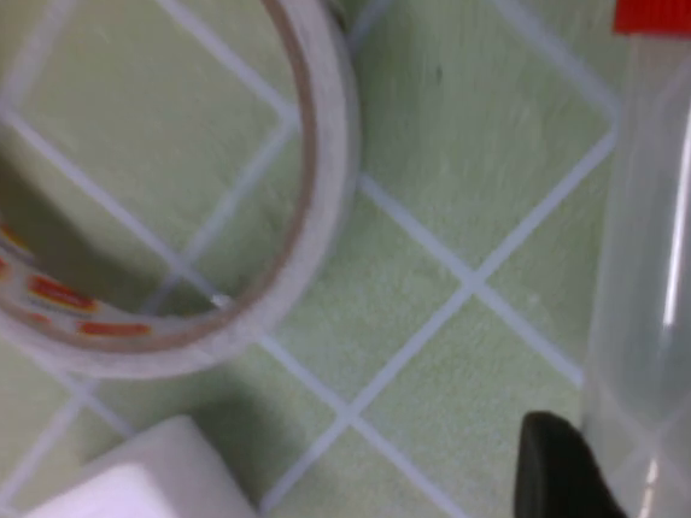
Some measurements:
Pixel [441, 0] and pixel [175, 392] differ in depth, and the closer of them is pixel [441, 0].
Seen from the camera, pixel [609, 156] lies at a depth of 0.16 m.
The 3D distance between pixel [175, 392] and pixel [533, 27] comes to 0.13 m.
